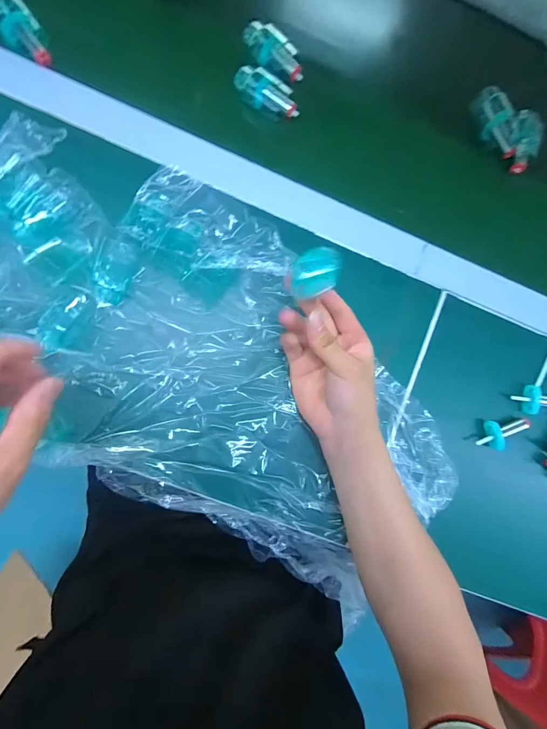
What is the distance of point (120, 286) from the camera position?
33.2 centimetres

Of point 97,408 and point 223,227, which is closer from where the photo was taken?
point 97,408

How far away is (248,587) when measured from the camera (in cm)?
39.9

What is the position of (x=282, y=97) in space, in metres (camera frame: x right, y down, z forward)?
(0.009, -0.281, 0.359)

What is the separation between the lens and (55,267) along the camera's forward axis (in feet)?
1.044

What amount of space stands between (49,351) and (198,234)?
0.178 m

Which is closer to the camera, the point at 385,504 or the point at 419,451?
the point at 385,504

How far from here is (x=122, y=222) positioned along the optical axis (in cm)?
32.8

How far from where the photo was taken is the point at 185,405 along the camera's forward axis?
322 millimetres

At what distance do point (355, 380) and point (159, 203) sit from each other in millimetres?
253

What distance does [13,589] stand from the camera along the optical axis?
709 millimetres

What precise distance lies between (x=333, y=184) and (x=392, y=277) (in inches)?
9.57

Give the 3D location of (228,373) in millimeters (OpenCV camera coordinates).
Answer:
(-43, 9, 328)

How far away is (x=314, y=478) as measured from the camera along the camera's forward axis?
0.350 meters

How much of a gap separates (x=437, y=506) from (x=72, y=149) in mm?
512

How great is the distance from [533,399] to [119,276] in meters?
0.453

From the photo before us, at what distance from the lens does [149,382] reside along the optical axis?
30.0cm

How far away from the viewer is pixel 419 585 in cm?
30.5

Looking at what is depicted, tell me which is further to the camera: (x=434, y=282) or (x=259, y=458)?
(x=434, y=282)

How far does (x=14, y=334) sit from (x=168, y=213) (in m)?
0.181

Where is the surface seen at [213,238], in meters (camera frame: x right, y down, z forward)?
(-0.061, -0.128, 0.347)
